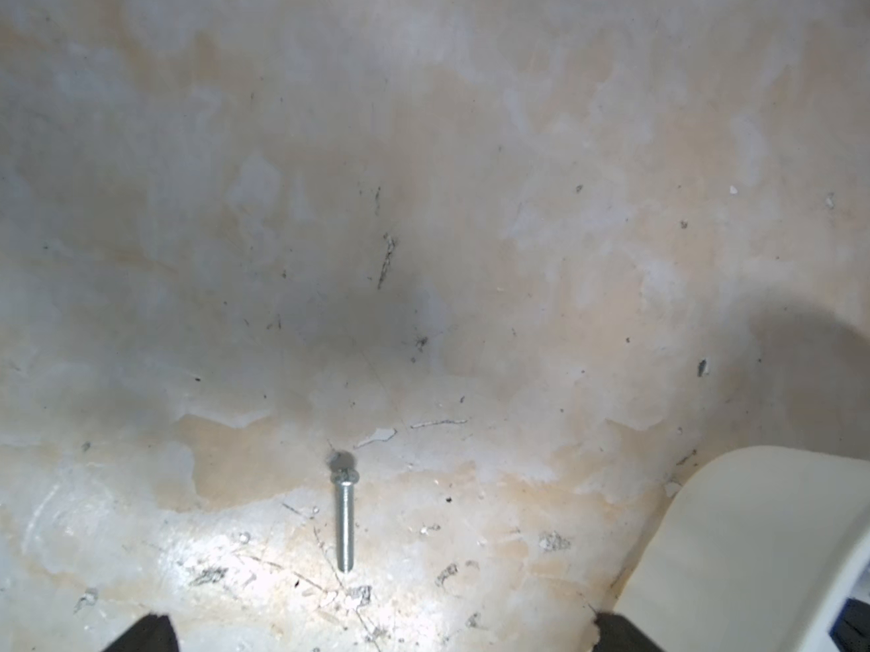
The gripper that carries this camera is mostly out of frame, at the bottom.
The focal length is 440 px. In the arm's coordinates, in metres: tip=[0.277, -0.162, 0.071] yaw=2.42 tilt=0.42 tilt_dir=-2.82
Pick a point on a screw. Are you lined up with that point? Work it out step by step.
Screw: pixel (343, 477)
Where the gripper would land: (356, 523)
Offset right in the picture ≈ -0.005 m
Offset up in the picture ≈ 0.017 m
Picture right, in the arm's axes = (cos(yaw), sin(yaw)) = (cos(2.42), sin(2.42)) = (-0.751, 0.661)
Picture up, in the arm's axes = (-sin(yaw), cos(yaw)) = (-0.661, -0.751)
Move = offset right * picture right + offset up * picture up = -0.005 * (-0.751, 0.661) + 0.017 * (-0.661, -0.751) = (-0.007, -0.016) m
Goal = tip + move = (0.277, -0.162) + (-0.007, -0.016) = (0.270, -0.178) m
Distance to move = sqrt((-0.007)^2 + (-0.016)^2) = 0.017 m
Lined up (within 0.02 m)? 0.017 < 0.02, so yes
